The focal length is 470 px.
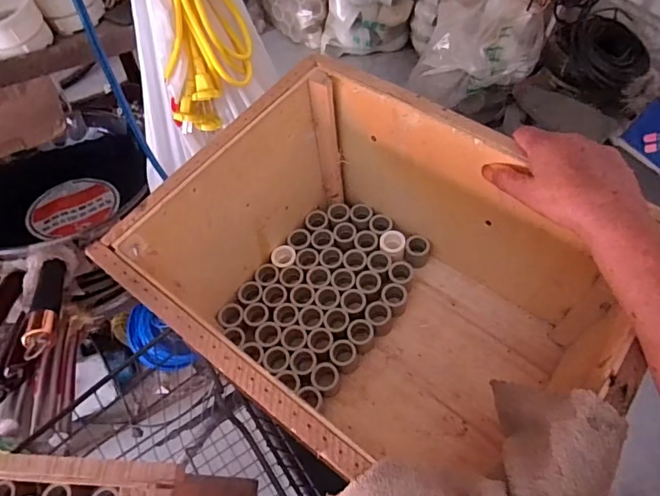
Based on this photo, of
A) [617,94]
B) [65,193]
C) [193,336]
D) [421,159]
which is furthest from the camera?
[617,94]

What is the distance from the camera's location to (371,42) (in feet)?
8.242

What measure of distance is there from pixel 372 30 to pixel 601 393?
2482 millimetres

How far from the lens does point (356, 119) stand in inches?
20.87

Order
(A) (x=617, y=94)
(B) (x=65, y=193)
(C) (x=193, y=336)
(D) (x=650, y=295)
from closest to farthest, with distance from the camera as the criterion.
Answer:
(D) (x=650, y=295)
(C) (x=193, y=336)
(B) (x=65, y=193)
(A) (x=617, y=94)

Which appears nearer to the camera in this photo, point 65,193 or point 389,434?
point 389,434

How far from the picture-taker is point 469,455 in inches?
20.65

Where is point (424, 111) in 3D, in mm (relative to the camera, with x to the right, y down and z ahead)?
(94, -135, 457)

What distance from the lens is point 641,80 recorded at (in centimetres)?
189.4

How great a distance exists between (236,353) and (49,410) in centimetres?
53.5

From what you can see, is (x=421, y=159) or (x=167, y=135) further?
(x=167, y=135)

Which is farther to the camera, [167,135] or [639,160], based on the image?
[639,160]

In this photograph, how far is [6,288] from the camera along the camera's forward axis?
673mm

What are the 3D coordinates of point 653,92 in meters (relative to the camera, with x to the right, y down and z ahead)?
(1.366, -0.657, 1.905)

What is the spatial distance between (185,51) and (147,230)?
0.847 feet

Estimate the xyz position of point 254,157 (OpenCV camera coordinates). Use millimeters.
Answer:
(-79, -97, 503)

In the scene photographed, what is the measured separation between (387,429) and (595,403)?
0.285 meters

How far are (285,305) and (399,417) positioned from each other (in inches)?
7.68

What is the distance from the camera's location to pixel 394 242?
0.633 m

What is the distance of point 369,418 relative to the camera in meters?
0.554

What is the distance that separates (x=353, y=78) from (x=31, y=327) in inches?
18.86

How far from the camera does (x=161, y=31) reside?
547 mm

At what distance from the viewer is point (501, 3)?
210.4 cm
